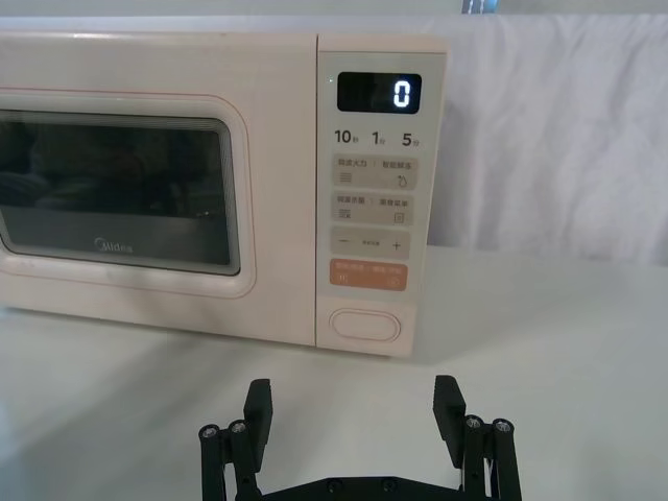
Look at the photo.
> Distance from camera: which is greater, pixel [27, 357] or pixel [532, 430]?
pixel [27, 357]
> Find the depth of the button @ [366, 326]. Measure in metres.
about 0.331m
> I'd like the distance from the camera to pixel [195, 144]. Measure in metres.
about 0.296m
> How much distance separates the camera from pixel [307, 449]? Measure in metres.
about 0.274m
> Depth reading at pixel [308, 443]? Measure in metres.
about 0.278m
